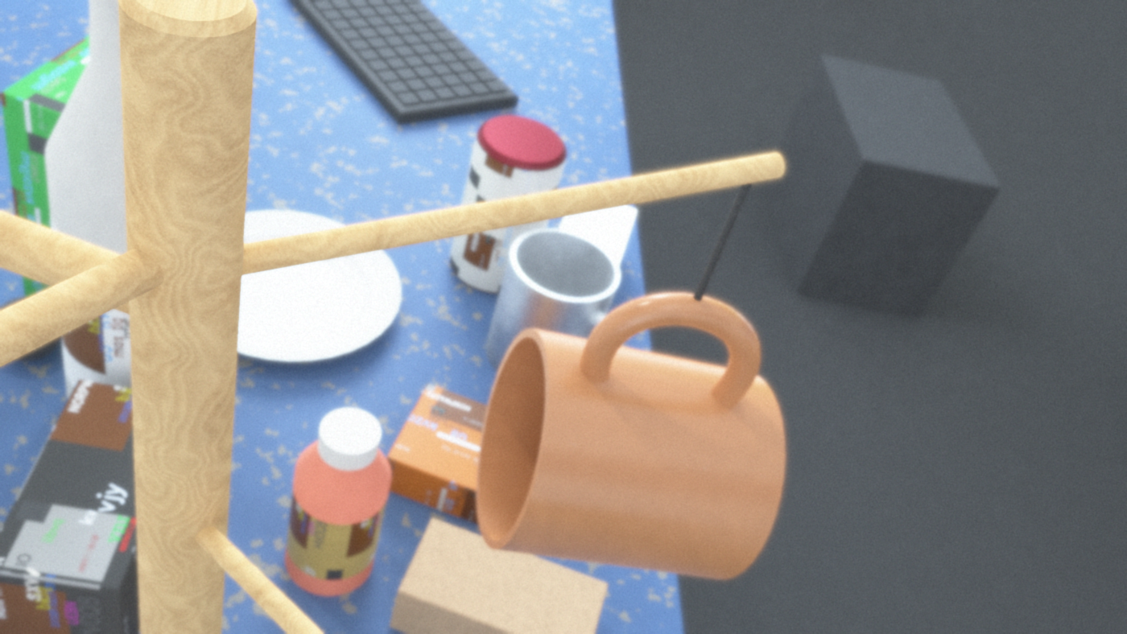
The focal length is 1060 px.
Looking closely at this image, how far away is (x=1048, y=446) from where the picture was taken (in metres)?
2.101

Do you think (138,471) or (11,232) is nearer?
(11,232)

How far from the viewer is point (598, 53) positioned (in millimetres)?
1142

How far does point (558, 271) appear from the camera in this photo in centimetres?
75.8

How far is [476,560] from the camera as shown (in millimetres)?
579

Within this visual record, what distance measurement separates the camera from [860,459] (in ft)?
6.368

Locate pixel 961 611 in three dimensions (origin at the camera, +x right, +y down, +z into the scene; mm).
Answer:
(652, 484, 1730)

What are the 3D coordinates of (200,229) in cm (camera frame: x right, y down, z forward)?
(-7.2, -1.7, 21.0)

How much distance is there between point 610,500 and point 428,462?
0.320m

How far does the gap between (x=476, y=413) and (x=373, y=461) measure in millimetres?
137

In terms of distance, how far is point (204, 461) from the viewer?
258 mm

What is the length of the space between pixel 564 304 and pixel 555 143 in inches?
5.30

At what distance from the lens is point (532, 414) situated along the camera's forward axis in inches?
15.28

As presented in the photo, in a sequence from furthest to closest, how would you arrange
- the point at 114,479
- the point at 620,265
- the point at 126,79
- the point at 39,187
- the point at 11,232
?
the point at 620,265
the point at 39,187
the point at 114,479
the point at 11,232
the point at 126,79

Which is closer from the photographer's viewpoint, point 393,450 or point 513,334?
point 393,450

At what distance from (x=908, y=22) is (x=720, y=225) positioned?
1.684 m

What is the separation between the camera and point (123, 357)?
0.566 metres
